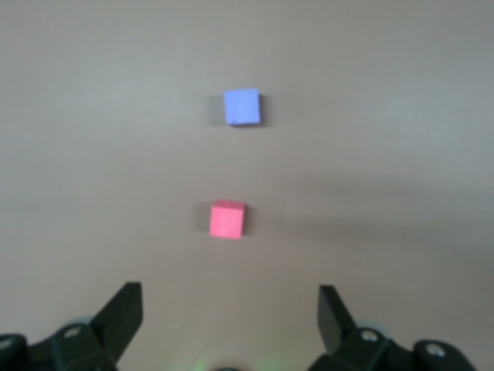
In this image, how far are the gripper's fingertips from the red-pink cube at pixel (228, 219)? Approximately 411 mm.
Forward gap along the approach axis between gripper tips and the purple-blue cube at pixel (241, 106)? Close to 391 mm.
